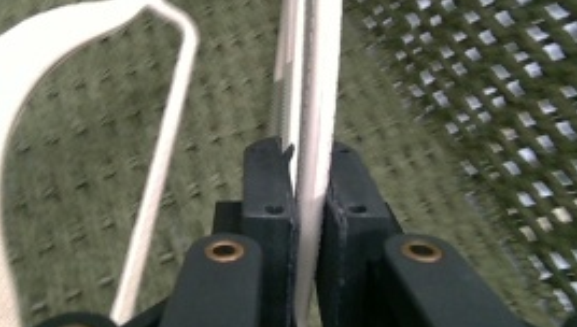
The basket at pixel (397, 128) lies at roughly 25.1 cm from the camera.
Straight-line distance, pixel (567, 91) to the basket at pixel (397, 128): 8.5 cm.
Pixel (367, 136) lies at roughly 24.5 cm from the camera.
